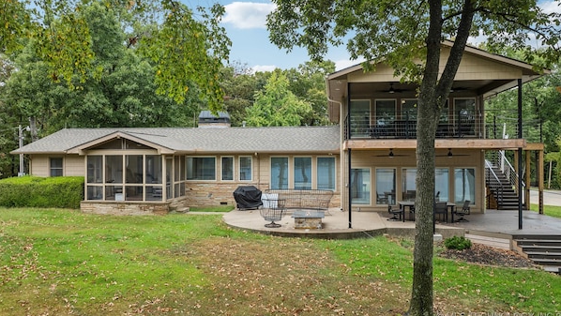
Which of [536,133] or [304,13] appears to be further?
[536,133]

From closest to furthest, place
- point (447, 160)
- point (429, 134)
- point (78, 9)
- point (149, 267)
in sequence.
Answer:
point (429, 134) < point (78, 9) < point (149, 267) < point (447, 160)

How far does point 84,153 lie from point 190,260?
10.4 meters

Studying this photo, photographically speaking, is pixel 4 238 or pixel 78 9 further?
pixel 4 238

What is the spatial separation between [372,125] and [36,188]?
50.1 feet

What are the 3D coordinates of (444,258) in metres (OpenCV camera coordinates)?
(4.03, 2.47, 8.81)

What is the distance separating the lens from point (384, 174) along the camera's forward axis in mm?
14692

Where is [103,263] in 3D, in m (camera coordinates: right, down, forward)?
(-3.90, 2.32, 7.89)

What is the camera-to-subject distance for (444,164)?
14.3 metres

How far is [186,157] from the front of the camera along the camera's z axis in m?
17.8

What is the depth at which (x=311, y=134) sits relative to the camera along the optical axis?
60.9ft

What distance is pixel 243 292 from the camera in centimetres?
646

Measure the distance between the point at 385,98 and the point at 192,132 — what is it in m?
10.7

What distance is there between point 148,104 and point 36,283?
66.7ft

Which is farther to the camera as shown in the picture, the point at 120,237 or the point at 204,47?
the point at 120,237

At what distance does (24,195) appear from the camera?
641 inches

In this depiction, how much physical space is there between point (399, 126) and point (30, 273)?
12.7 m

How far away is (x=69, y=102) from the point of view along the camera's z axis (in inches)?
916

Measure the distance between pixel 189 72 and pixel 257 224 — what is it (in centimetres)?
699

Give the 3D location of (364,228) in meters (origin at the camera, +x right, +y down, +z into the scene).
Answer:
(2.62, 2.20, 11.17)

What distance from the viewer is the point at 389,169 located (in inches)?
577

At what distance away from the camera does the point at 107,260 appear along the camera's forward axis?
809cm

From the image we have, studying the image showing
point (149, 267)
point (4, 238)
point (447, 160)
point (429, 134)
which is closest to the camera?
point (429, 134)
